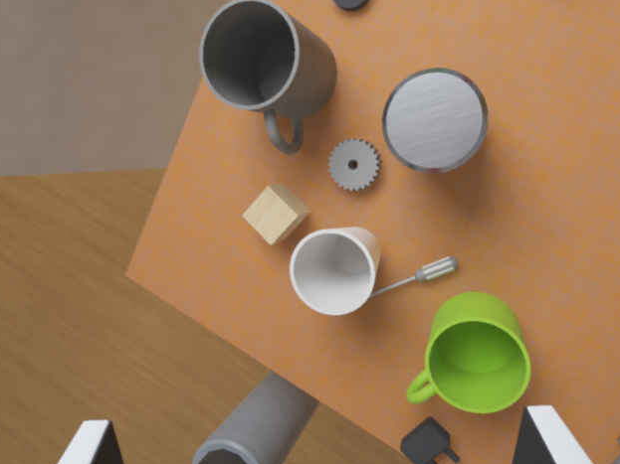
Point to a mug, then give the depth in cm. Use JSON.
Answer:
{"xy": [474, 356], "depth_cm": 47.6}

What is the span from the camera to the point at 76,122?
30.64 inches

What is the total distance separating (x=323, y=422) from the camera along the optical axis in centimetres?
137.2

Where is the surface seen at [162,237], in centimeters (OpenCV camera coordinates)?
(-16.5, 0.7, 56.6)

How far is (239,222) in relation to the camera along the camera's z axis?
0.53 meters

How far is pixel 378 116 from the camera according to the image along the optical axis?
0.47 m

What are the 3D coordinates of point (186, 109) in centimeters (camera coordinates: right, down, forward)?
(-25.4, -25.2, 103.6)

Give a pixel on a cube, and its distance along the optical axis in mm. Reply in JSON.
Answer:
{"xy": [276, 213], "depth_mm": 476}

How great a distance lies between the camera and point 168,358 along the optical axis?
1498 millimetres

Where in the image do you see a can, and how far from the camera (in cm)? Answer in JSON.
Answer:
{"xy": [435, 120], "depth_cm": 35.4}

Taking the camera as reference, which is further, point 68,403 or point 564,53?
point 68,403

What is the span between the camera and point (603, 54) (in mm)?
411

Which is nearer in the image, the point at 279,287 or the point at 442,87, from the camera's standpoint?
the point at 442,87

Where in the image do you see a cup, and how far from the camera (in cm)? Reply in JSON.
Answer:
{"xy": [335, 269], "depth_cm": 49.6}

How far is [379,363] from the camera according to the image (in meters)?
0.51

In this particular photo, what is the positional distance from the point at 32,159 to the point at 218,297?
398 millimetres

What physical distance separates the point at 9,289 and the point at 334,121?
1567 millimetres

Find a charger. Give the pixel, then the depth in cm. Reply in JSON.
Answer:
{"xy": [427, 444], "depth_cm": 48.5}

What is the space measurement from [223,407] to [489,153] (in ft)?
4.07

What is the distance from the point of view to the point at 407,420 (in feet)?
1.67

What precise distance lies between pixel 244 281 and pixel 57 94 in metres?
0.42

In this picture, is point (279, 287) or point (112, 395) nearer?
point (279, 287)

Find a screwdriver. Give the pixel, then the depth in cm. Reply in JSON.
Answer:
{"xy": [426, 272], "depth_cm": 46.8}
